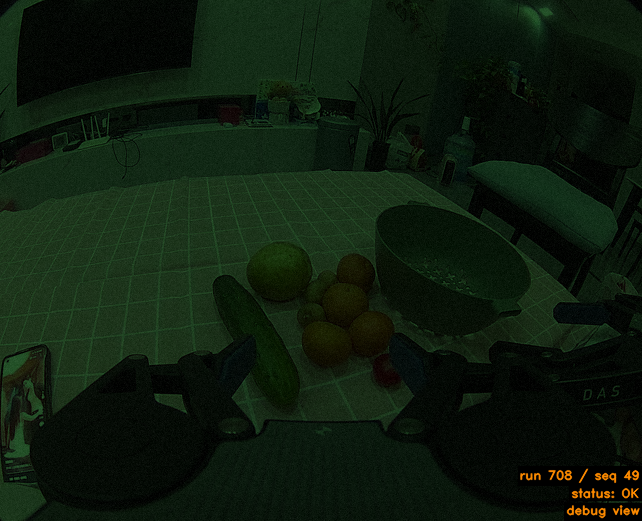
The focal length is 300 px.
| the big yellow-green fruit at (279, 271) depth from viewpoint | 0.293 metres. |
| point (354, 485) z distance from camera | 0.044 metres. |
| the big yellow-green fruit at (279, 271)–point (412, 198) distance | 0.453 metres. |
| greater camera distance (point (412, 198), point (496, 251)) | Point (412, 198). |
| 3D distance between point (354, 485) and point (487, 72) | 2.943 metres. |
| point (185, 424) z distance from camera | 0.056 metres. |
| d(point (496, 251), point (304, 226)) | 0.290 metres. |
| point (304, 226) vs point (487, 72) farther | Point (487, 72). |
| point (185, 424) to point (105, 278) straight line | 0.354 metres. |
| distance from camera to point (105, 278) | 0.309 metres. |
